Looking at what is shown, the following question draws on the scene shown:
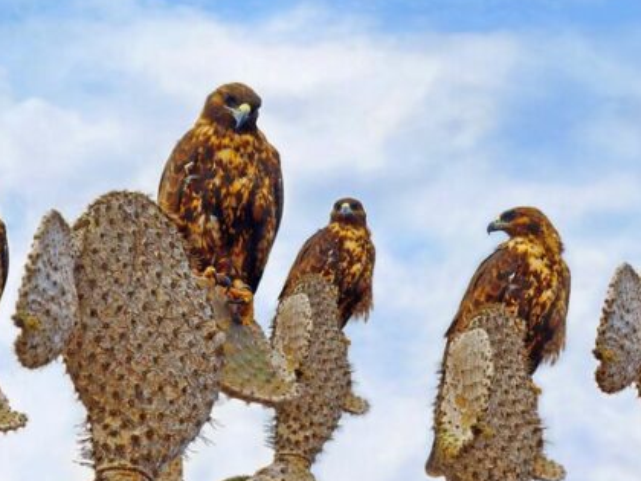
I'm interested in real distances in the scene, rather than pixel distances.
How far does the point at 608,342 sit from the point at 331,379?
2.98m

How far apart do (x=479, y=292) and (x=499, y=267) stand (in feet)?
0.77

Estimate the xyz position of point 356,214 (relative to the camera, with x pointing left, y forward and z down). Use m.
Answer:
(-0.27, 18.48, -0.19)

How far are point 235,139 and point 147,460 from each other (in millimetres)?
3378

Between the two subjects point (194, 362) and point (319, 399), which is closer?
point (194, 362)

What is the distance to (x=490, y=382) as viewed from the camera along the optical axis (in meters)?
15.5

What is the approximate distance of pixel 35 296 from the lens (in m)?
12.0

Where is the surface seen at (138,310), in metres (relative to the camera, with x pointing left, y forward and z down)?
(0.92, 12.42, 0.35)

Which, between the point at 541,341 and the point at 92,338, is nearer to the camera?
the point at 92,338

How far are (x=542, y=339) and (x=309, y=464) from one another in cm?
188

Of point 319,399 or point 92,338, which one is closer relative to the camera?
point 92,338

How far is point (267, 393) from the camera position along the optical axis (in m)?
14.4

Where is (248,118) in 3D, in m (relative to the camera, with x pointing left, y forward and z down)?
(0.45, 15.30, -0.76)

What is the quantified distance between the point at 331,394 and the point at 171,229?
477 cm

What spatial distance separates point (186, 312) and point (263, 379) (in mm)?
2095

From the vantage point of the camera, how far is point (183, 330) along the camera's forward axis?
12.5 m

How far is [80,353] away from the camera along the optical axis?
40.7 feet

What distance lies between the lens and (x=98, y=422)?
1242cm

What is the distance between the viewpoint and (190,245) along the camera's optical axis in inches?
583

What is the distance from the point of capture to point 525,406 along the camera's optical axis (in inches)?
614

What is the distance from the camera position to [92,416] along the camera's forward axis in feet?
40.9
